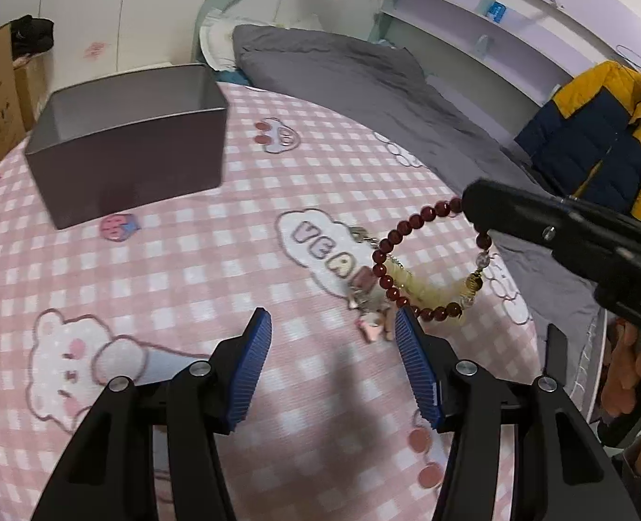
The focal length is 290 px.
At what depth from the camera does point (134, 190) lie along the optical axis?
0.163 m

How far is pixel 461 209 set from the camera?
0.111 m

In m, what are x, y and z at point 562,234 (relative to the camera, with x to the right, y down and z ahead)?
(0.088, -0.008, 0.078)

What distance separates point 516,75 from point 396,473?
1.614 metres

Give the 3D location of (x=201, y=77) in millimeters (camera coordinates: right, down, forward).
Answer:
(-105, -155, 196)

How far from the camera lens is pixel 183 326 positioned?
14.3 centimetres

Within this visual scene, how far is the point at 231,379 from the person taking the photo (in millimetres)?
76

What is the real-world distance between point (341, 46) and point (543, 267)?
4.039ft

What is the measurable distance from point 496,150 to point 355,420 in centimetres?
117.4

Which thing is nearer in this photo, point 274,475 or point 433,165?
point 274,475

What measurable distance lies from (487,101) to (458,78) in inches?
8.84

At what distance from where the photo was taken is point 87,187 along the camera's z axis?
0.136m

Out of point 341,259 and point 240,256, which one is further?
point 341,259

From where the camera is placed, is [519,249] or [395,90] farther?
[395,90]

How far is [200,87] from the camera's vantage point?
0.204 meters

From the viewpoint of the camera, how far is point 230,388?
7.4cm

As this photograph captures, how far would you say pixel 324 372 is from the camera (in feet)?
0.497

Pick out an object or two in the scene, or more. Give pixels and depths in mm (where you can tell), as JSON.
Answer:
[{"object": "open grey box", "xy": [129, 138], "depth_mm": 131}, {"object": "pink checked tablecloth", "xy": [237, 251], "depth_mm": 180}, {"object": "grey duvet", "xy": [378, 77], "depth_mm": 1062}, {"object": "dark red bead bracelet", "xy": [398, 234]}]
